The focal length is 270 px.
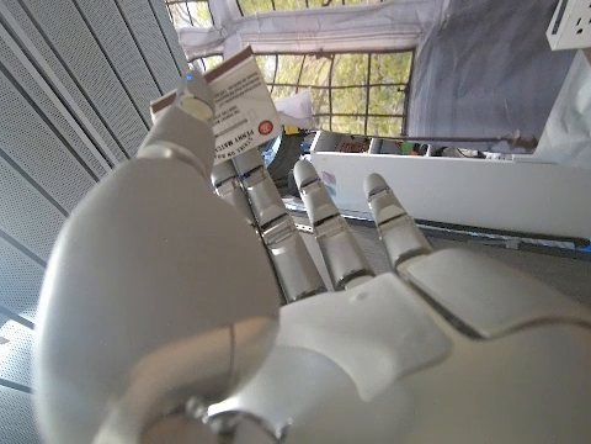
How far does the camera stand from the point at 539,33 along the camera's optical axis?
1.728 feet

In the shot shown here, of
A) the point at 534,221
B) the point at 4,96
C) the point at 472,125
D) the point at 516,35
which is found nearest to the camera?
the point at 516,35

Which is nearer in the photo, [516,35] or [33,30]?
[516,35]

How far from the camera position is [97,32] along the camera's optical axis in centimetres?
112.2

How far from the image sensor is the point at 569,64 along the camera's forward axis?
0.531m

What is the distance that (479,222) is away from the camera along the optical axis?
66.68 inches

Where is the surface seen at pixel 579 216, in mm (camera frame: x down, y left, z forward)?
(-22, -1400, 1512)

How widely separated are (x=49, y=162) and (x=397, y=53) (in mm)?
1231

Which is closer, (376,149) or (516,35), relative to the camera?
(516,35)

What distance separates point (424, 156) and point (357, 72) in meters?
1.108

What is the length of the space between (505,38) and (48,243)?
149.0 centimetres

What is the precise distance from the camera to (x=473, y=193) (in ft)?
5.194

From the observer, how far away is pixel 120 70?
4.027 feet

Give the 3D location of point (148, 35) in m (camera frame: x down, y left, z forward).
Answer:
(-0.866, 0.747, 1.337)

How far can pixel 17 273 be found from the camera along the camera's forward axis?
91.9 cm

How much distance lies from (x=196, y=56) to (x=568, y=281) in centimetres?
193.1

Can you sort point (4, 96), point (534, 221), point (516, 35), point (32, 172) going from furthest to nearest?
point (534, 221), point (32, 172), point (4, 96), point (516, 35)

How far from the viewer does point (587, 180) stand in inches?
54.65

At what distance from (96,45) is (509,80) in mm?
1451

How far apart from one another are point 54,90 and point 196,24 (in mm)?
744

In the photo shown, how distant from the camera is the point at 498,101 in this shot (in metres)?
0.593

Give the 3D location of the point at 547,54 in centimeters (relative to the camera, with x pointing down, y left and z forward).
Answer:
(-27.2, -44.3, 54.1)
